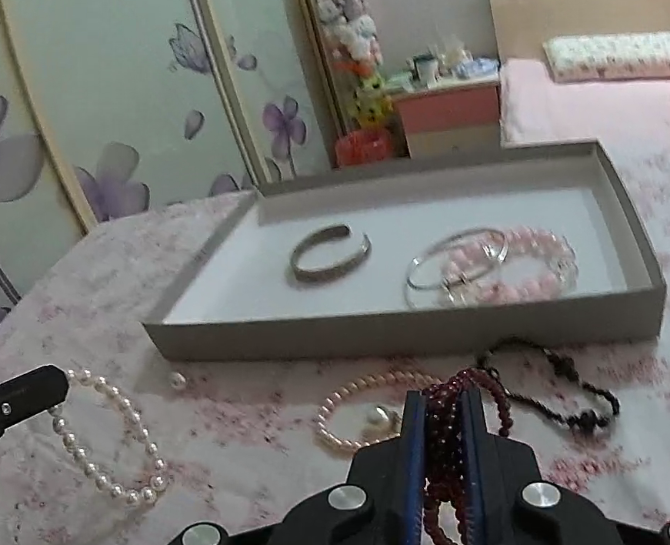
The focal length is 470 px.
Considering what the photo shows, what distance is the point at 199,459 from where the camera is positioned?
246 mm

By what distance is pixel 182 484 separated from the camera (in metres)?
0.23

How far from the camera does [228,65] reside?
158.6cm

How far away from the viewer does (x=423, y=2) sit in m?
1.99

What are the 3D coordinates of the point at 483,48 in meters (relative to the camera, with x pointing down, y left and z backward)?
(-1.084, -0.661, -2.014)

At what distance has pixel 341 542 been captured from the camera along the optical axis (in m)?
0.07

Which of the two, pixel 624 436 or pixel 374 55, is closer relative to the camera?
pixel 624 436

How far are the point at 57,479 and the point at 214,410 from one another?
0.447ft

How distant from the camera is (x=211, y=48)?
5.036 feet

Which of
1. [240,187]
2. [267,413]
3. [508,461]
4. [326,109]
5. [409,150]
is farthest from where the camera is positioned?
[326,109]

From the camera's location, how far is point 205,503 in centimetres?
22.0

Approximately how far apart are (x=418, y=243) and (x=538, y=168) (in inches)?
5.02

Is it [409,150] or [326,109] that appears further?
[326,109]

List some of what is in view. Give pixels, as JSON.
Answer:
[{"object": "peach pearl bracelet", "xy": [360, 409]}, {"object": "dark red bead strand", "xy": [445, 456]}, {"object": "white pearl bead bracelet", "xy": [110, 448]}, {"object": "black bead necklace", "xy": [560, 394]}]

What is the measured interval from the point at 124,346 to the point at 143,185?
1.03 meters

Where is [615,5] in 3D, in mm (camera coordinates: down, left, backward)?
(-1232, -1171, -1605)

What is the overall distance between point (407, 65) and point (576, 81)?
0.91 metres

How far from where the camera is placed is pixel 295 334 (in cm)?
27.1
